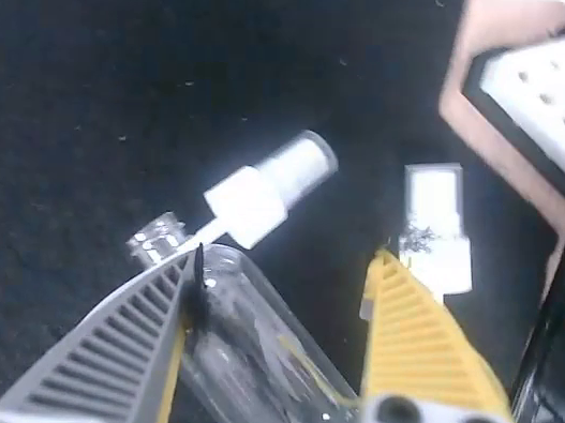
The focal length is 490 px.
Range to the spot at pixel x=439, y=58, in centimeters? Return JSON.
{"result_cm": 17.9}

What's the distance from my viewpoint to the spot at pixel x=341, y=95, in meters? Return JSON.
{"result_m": 0.183}

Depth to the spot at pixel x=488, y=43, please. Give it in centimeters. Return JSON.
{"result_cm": 17.8}

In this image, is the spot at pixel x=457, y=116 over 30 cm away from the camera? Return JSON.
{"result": false}

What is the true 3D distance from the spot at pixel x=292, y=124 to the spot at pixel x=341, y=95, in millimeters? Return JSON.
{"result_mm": 21}

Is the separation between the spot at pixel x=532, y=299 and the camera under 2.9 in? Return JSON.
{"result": false}

